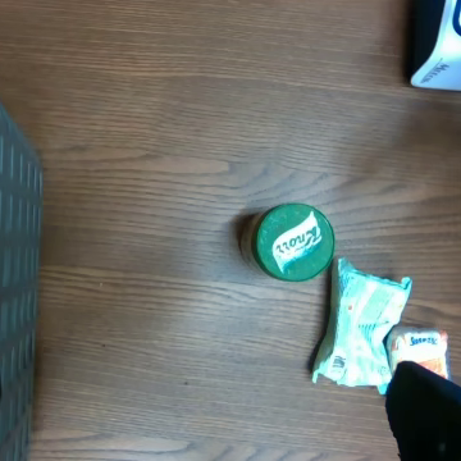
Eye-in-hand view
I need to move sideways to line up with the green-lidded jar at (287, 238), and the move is 8.0 centimeters right.
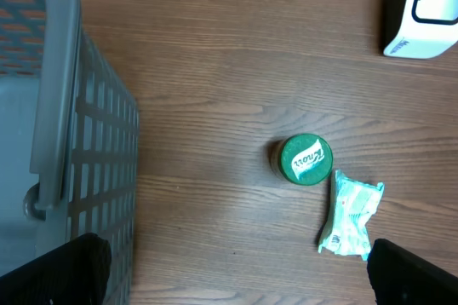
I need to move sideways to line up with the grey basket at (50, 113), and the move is 9.9 centimeters left.
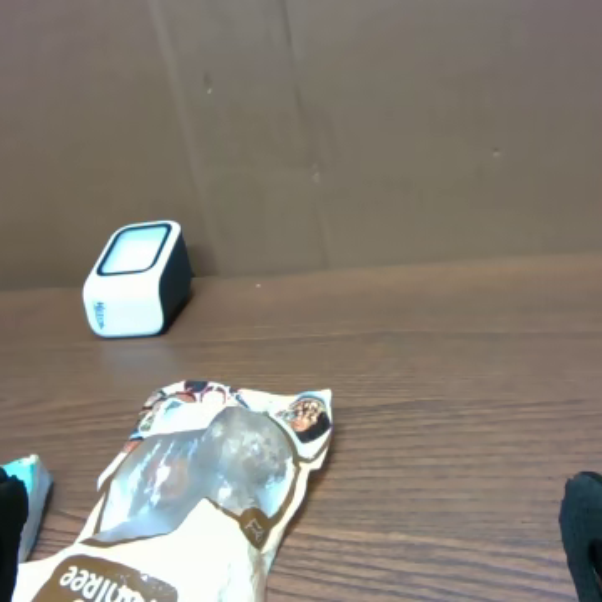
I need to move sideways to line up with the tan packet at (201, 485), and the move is 6.2 centimeters left.
